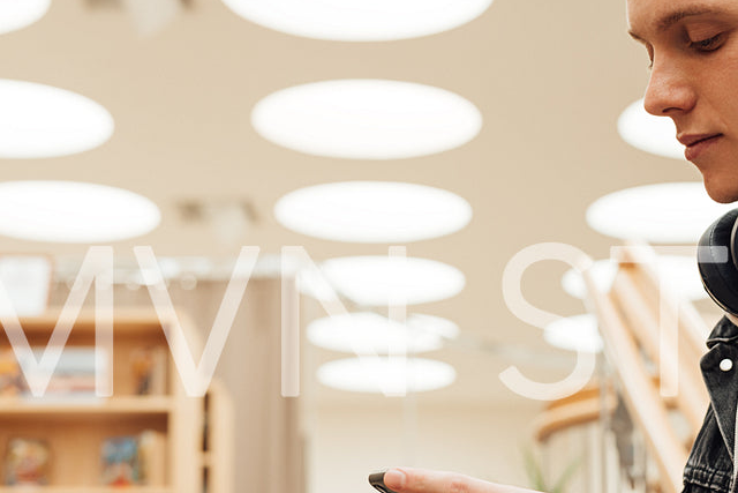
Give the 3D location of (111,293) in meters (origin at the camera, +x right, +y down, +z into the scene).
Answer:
(-1.49, 0.28, 7.90)

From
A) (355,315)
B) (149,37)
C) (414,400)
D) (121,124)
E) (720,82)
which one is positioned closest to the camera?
(720,82)

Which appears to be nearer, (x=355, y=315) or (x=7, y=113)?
(x=7, y=113)

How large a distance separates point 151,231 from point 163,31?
3.11m

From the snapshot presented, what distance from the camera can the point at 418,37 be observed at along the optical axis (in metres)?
6.60

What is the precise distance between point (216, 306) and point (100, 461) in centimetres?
171

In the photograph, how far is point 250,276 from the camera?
28.0 feet

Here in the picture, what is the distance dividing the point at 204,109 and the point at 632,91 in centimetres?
240

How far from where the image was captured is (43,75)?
725cm

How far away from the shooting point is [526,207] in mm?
9090

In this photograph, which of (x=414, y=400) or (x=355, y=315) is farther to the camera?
(x=414, y=400)

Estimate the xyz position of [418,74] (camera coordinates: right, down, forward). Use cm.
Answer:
(27, -90, 708)

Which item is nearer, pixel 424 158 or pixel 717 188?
pixel 717 188

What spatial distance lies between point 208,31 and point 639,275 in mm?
3782

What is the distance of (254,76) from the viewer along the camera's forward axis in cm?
722

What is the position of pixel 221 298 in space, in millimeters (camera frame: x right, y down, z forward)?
(-917, 333, 8457)

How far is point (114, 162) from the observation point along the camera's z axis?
8441 millimetres

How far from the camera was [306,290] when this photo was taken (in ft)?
29.7

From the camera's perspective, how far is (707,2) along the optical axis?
81 centimetres

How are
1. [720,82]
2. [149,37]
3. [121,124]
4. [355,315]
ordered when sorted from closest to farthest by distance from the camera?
[720,82] < [149,37] < [121,124] < [355,315]

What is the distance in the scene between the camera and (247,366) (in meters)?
8.37

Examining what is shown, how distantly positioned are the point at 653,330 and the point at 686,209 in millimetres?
6524

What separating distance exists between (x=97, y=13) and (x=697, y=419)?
454 centimetres
